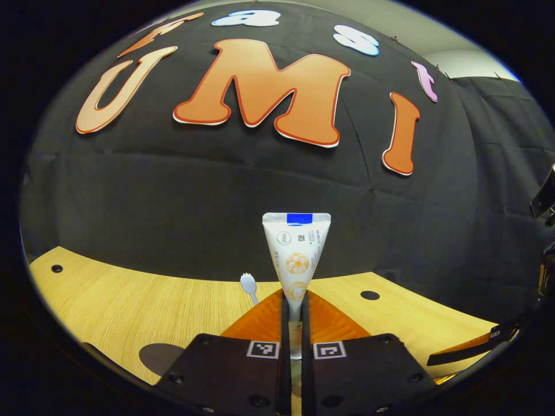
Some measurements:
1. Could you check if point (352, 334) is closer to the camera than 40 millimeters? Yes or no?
no
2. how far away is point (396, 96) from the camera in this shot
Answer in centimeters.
Somewhere near 42 centimeters.
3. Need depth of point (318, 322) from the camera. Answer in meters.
0.09 meters or so.
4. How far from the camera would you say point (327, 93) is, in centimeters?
Around 36 centimeters.
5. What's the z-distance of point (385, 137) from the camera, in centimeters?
Looks like 45 centimeters.
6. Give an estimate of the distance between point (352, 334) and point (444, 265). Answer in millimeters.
I'd say 1122 millimeters.
